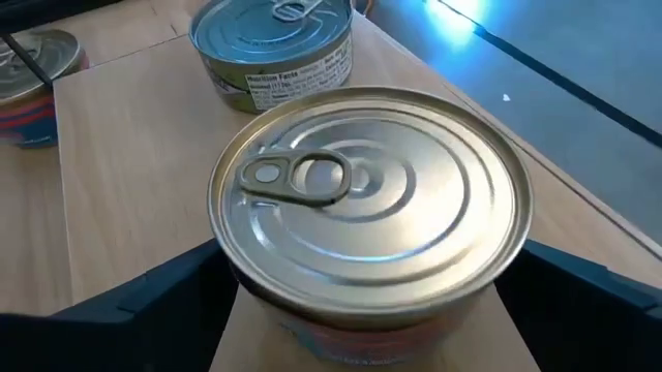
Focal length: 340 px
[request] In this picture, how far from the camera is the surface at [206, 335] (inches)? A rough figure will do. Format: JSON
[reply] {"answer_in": 3}
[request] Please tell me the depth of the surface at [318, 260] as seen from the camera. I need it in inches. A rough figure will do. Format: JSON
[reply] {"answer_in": 3}
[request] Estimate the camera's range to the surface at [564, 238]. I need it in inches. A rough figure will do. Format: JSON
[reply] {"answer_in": 5}
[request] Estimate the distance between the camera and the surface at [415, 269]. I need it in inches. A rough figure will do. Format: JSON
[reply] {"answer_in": 3}
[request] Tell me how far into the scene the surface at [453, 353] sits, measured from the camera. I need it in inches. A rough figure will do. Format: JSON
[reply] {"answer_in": 4}
